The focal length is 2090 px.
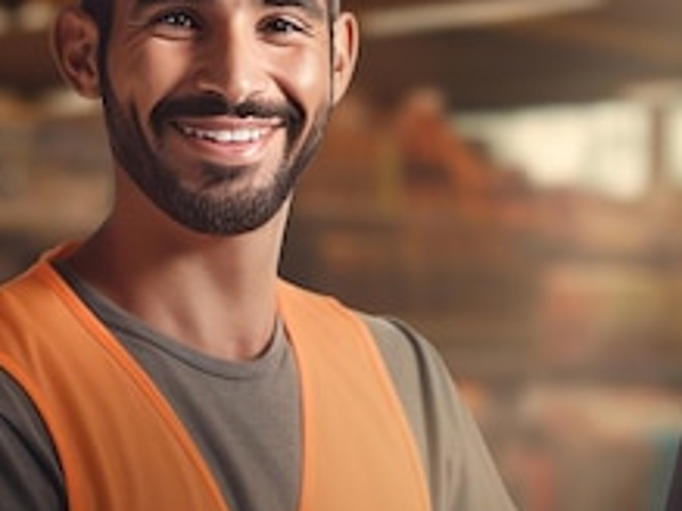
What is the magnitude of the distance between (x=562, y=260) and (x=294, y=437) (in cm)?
501

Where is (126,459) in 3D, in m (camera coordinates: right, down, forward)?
(-0.17, 0.16, 1.63)

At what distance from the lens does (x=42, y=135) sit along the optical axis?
5.51 m

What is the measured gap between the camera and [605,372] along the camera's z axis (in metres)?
6.73

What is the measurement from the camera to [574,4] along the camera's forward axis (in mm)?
11546

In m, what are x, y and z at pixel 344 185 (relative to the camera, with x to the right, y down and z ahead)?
(0.01, -0.20, 6.05)

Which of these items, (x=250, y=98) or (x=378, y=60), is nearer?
(x=250, y=98)

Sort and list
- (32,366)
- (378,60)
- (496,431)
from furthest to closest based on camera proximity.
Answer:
(378,60), (496,431), (32,366)

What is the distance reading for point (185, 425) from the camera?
1.69 m

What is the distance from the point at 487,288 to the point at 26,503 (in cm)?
492

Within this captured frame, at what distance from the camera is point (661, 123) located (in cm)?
1347

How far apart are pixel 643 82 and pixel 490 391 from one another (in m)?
8.19

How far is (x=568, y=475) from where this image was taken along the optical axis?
6.23 m

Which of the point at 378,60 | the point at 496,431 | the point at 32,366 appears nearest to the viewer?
the point at 32,366

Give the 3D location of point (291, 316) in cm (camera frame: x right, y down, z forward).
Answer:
(-4, 5, 182)

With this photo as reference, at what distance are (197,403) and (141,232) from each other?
0.15 metres

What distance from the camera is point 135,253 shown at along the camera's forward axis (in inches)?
67.8

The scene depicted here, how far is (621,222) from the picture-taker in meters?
6.98

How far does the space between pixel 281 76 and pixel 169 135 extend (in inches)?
4.1

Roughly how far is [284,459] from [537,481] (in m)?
4.51

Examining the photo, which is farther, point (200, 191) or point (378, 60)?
point (378, 60)

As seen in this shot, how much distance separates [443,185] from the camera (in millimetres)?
6418

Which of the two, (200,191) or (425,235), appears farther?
(425,235)
